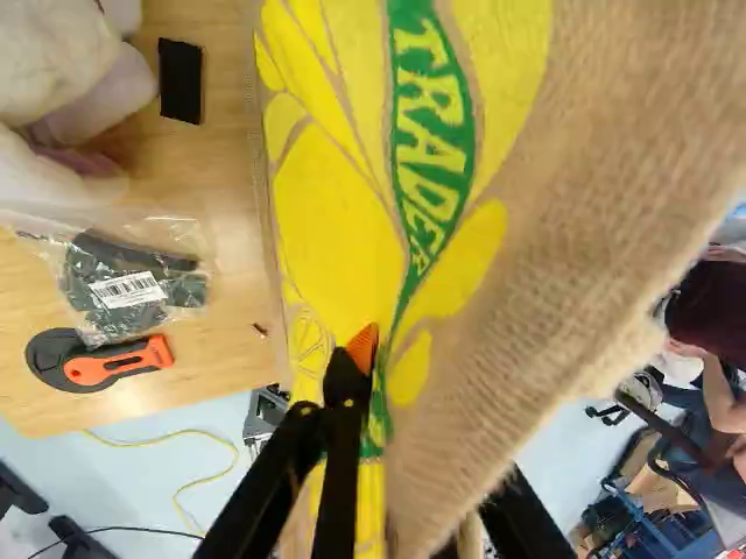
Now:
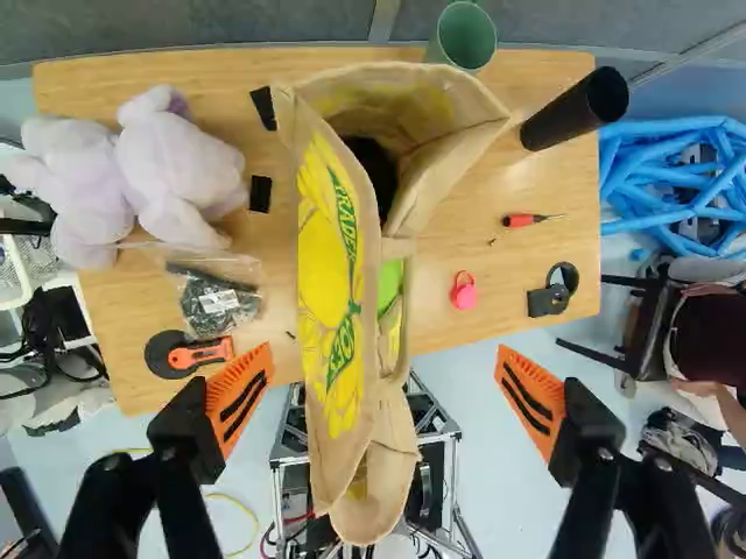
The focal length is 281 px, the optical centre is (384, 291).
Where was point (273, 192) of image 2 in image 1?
[207, 81]
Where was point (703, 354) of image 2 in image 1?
[701, 322]
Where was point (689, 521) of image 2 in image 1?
on the gripper
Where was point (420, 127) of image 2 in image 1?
out of view
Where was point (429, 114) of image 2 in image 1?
out of view
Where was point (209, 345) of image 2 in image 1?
[128, 350]
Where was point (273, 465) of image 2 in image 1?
[248, 441]
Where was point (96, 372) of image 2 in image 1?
out of view
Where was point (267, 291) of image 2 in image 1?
[216, 266]
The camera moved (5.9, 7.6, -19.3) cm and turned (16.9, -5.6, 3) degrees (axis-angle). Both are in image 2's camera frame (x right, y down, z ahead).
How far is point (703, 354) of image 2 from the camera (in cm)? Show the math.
In image 1: (701, 322)
Lens distortion: too large to triangulate
Estimated depth: about 95.8 cm
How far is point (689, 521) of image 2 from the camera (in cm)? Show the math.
In image 1: it moves with the camera, so can't triangulate
Estimated depth: about 8.1 cm
